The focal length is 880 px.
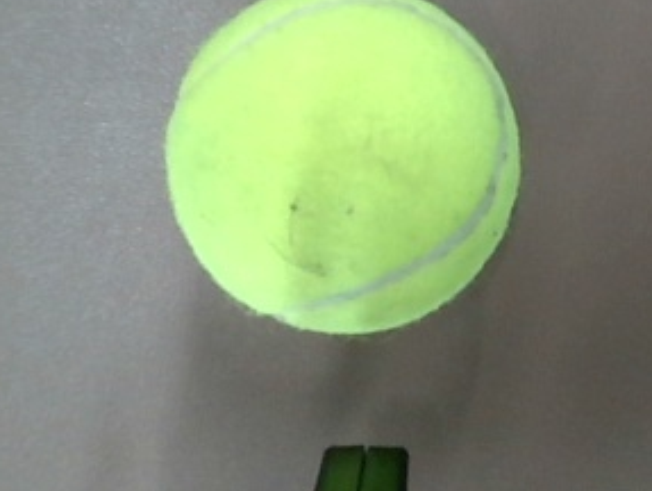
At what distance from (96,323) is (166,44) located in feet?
0.210

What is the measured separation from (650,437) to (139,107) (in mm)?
141

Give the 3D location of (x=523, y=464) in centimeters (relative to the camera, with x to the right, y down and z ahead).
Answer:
(4.7, 5.1, 20.8)

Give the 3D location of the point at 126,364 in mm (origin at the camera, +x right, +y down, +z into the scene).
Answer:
(-44, 26, 206)

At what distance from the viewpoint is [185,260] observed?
0.202 metres

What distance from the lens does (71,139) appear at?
199 millimetres

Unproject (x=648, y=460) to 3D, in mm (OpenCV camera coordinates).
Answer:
(77, 51, 208)

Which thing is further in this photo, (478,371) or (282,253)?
(478,371)

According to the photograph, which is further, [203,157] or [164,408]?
[164,408]

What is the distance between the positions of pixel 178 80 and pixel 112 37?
17mm

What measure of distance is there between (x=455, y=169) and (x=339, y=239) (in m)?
0.023

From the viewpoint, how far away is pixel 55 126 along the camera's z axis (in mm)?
199

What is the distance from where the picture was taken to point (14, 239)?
0.202 metres

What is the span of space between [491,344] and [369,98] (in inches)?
3.21

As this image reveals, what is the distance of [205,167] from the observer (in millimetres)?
154

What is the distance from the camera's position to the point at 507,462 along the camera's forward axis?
208 mm

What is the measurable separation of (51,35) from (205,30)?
0.033m

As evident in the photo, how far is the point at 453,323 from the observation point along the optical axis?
204 mm

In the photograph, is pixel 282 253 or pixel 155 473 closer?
pixel 282 253

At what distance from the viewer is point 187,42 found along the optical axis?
196 mm

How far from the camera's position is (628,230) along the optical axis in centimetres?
20.1
